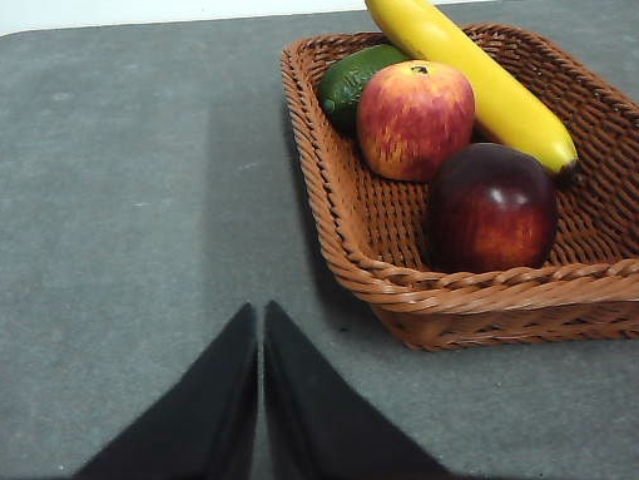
When the apple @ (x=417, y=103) is spotted before the yellow banana during a straight side-to-side glance across the photo, toward which side, right or left, is the glance moving?
Right.
With x increasing toward the image's left edge, which of the apple or the yellow banana has the larger x?
The apple.
If the robot kept only the right half of the image, would the part of the wicker basket @ (x=590, y=291) still be visible?
Yes.
